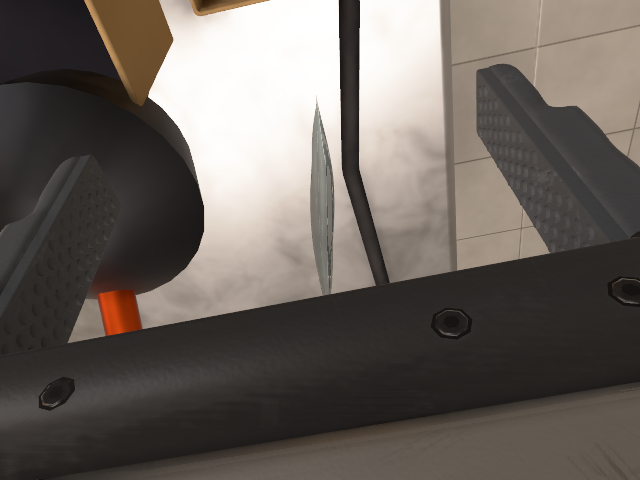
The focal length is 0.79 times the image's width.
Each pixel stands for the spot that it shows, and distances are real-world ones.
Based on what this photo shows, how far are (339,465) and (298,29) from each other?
388 millimetres

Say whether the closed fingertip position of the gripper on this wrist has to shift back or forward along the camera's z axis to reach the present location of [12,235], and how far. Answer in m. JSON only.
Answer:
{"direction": "back", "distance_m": 0.029}

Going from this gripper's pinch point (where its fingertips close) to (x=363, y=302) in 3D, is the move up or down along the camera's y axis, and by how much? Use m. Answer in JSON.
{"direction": "down", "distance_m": 0.037}

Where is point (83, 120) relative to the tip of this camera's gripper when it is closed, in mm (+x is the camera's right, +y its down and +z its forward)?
(-83, -18, 49)

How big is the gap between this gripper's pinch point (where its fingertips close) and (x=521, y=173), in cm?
6.7

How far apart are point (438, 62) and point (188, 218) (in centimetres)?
27.5

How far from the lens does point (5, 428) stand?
0.06m

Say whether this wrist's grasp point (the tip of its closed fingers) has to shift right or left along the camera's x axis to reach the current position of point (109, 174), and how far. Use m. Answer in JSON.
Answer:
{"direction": "left", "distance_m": 0.075}

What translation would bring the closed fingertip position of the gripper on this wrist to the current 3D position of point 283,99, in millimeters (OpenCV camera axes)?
(-21, -89, 276)

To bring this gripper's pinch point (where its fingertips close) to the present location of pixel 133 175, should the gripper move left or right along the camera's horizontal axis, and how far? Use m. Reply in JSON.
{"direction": "left", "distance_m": 0.067}

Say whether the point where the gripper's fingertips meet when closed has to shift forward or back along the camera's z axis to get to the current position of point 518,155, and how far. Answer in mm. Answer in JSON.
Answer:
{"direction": "back", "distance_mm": 34}

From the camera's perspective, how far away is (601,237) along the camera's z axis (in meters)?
0.09

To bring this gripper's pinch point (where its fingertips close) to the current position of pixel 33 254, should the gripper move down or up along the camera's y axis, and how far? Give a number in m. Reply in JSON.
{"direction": "down", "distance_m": 0.032}

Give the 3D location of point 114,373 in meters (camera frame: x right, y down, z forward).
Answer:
(-0.026, 0.017, 0.065)

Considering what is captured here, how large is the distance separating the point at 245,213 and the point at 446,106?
0.21 m

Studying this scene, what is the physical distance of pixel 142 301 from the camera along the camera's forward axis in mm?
569

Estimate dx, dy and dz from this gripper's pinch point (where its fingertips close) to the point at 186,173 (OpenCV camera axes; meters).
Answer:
(-0.049, 0.000, 0.073)

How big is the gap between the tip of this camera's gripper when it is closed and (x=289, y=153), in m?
0.31

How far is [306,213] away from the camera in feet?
1.65

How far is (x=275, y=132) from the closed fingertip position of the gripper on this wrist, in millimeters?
304
